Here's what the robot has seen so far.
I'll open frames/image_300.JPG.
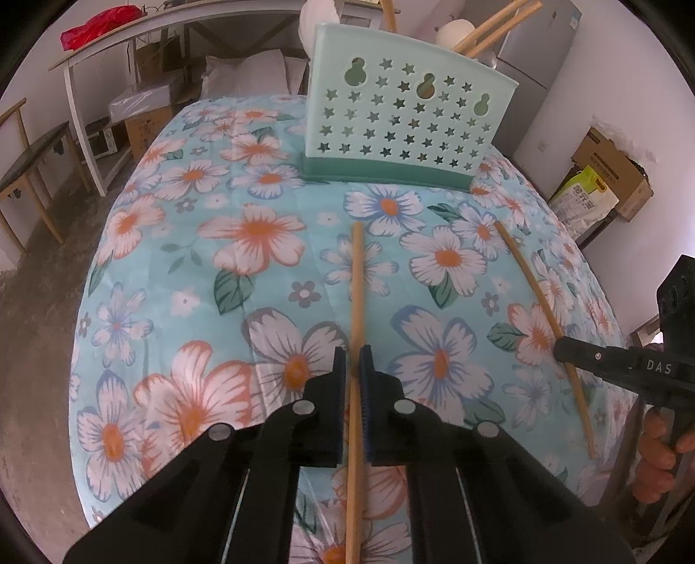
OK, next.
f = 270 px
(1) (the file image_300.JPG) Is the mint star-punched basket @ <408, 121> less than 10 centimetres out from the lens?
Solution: No
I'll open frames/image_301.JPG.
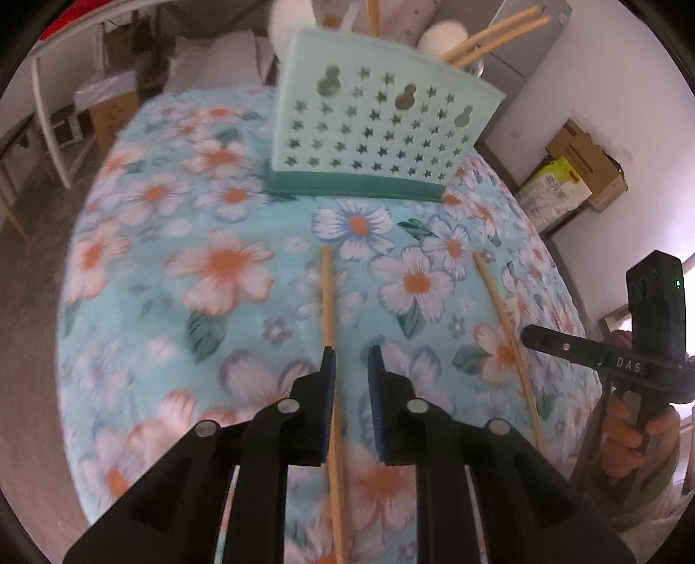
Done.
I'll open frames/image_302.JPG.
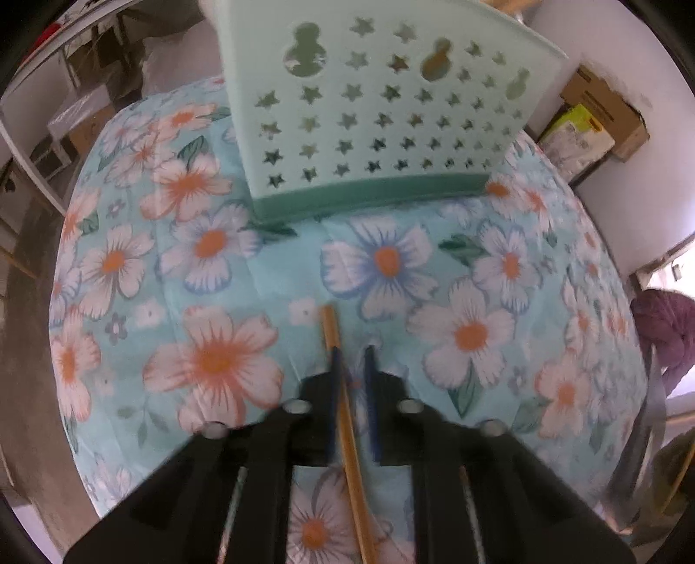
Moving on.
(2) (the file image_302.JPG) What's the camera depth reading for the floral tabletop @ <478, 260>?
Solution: 15.1 centimetres
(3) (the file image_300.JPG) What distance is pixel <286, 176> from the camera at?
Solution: 20.8 centimetres
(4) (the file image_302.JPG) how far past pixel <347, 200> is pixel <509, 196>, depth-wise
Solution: 3.0 centimetres
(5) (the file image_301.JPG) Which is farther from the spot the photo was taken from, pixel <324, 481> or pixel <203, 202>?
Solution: Pixel <203, 202>
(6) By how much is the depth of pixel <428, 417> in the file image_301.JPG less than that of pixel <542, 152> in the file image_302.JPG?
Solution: 19.9 centimetres
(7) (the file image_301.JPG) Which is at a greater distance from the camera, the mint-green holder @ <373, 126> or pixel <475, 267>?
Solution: Pixel <475, 267>
